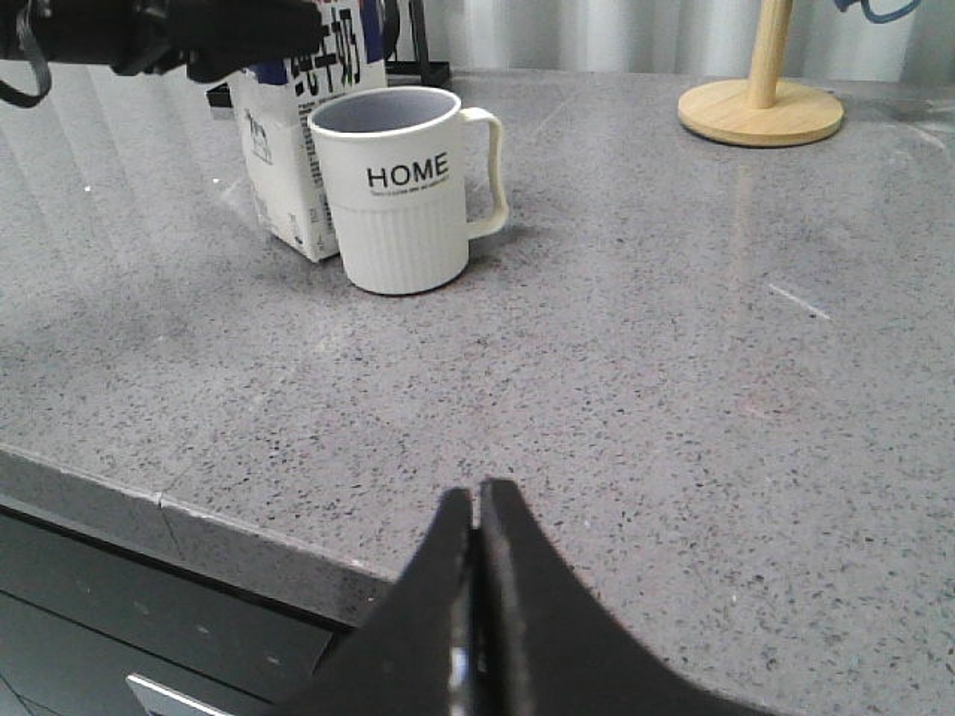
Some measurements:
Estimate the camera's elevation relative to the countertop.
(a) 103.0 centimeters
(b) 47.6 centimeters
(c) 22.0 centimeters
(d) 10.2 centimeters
(c)
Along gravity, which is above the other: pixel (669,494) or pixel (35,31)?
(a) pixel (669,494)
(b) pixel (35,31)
(b)
